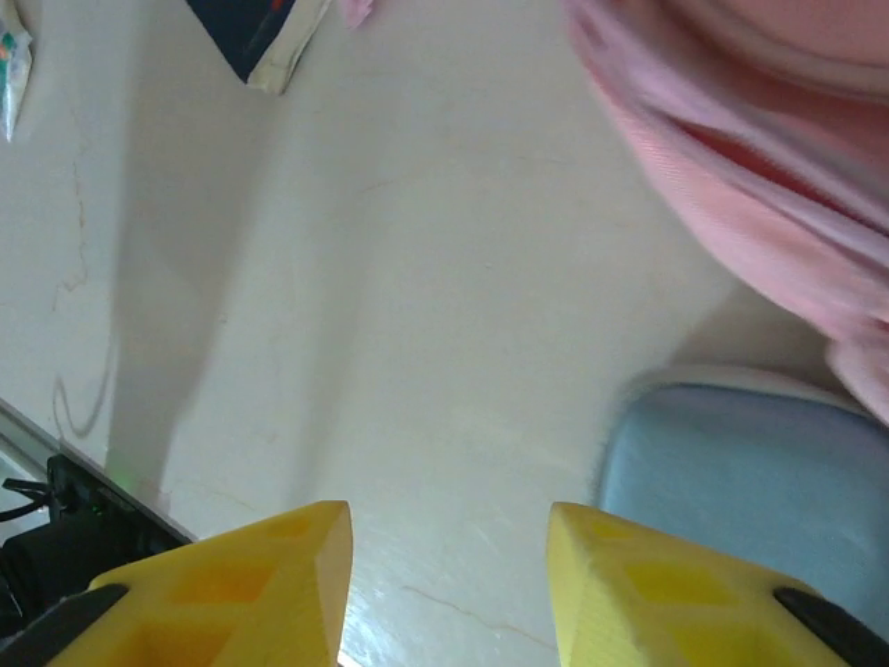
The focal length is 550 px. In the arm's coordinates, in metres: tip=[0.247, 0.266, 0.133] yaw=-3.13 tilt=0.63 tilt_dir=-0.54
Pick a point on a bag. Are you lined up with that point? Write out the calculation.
Bag: at (748, 107)
Where the gripper would land if it went straight down: (624, 386)
Offset right in the picture ≈ 0.037 m
Offset up in the picture ≈ 0.075 m
Picture right, in the arm's axes = (cos(yaw), sin(yaw)) = (cos(-3.13), sin(-3.13)) = (-1.000, -0.012)
Picture up, in the arm's axes = (-sin(yaw), cos(yaw)) = (0.012, -1.000)
Move = offset right · picture right + offset up · picture up = 0.037 · (-1.000, -0.012) + 0.075 · (0.012, -1.000) = (-0.036, -0.075) m
New position = tip + move = (0.247, 0.266) + (-0.036, -0.075) = (0.211, 0.191) m
Length of the move = √((-0.036)² + (-0.075)²) = 0.083 m
Lined up (within 0.02 m)? 0.083 ≥ 0.02, so no
